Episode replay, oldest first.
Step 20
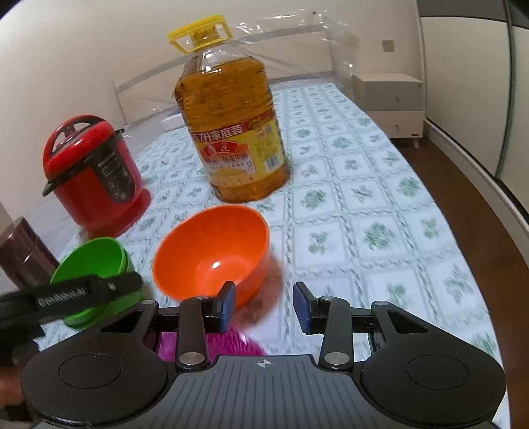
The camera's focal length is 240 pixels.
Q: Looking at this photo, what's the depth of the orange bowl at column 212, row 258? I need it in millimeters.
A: 346 mm
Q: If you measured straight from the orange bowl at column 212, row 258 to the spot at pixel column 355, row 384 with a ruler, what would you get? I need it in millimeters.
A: 314 mm
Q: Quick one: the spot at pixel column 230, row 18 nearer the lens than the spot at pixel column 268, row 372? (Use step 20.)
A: nope
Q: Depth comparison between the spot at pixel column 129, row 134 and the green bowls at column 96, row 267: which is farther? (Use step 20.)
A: the spot at pixel column 129, row 134
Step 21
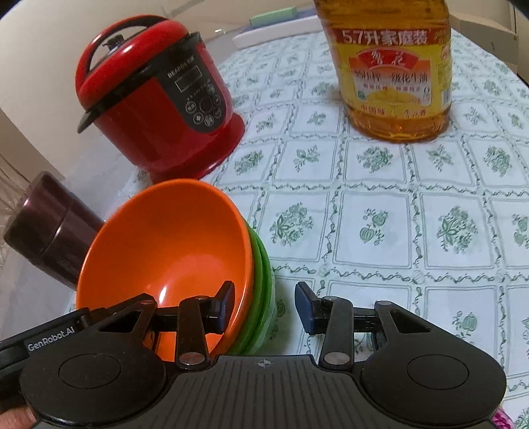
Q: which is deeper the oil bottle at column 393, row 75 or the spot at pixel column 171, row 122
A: the spot at pixel column 171, row 122
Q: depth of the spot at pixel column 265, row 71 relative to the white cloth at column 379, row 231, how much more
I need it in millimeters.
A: 312 mm
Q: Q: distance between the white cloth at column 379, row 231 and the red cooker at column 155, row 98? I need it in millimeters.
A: 305 mm
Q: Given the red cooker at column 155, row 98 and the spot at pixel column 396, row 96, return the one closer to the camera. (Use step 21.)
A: the spot at pixel column 396, row 96
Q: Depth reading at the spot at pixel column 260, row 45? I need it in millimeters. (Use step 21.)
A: 718 mm
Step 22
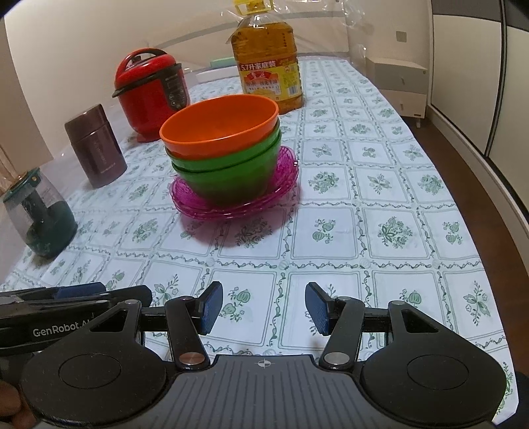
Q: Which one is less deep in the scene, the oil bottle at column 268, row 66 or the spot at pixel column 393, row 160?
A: the spot at pixel column 393, row 160
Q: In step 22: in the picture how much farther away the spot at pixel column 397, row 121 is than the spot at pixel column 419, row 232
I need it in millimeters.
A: 218 mm
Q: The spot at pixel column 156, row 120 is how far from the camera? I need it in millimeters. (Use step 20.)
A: 1377 mm
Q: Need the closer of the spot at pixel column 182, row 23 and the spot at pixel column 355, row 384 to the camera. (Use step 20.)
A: the spot at pixel column 355, row 384
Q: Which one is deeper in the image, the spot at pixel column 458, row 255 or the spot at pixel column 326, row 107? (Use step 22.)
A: the spot at pixel column 326, row 107
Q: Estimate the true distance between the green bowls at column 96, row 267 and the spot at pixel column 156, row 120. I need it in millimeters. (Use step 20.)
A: 1350 mm
